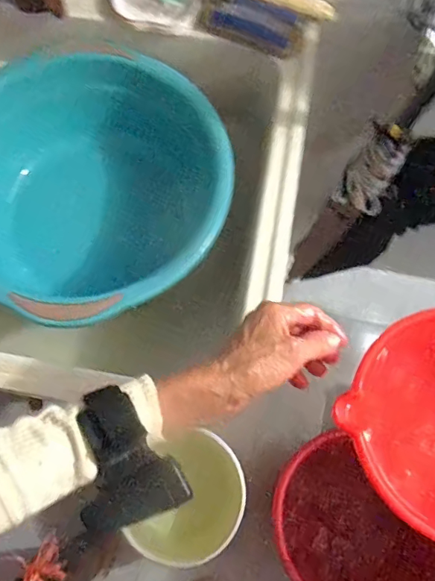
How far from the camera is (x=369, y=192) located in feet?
2.231

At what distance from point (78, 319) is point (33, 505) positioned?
0.872ft

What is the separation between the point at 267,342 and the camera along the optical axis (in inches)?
13.63

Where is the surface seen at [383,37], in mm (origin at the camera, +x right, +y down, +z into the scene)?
(235, -356, 672)

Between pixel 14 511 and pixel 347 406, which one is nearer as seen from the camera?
pixel 14 511

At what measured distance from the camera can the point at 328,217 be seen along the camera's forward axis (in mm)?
890

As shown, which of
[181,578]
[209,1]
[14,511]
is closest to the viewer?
[14,511]

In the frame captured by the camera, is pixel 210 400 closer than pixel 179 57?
Yes

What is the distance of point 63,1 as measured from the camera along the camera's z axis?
0.625 m

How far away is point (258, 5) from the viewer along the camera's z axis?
0.636 metres

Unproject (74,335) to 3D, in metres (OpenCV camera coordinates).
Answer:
(-0.205, 0.066, 0.668)

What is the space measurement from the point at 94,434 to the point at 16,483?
0.054 m

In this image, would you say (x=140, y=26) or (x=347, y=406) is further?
(x=140, y=26)

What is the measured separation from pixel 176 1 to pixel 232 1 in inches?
3.09

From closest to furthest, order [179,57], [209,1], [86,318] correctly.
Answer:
1. [86,318]
2. [209,1]
3. [179,57]

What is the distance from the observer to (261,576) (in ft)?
3.511

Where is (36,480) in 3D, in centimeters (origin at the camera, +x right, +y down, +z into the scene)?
(-11.4, 12.0, 29.2)

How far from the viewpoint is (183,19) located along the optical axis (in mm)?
628

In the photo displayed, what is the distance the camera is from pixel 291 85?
616 millimetres

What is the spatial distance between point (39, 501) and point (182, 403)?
0.112 meters

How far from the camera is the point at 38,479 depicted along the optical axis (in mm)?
292

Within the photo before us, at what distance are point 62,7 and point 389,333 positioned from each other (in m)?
0.593

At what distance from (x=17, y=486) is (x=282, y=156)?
1.486 feet
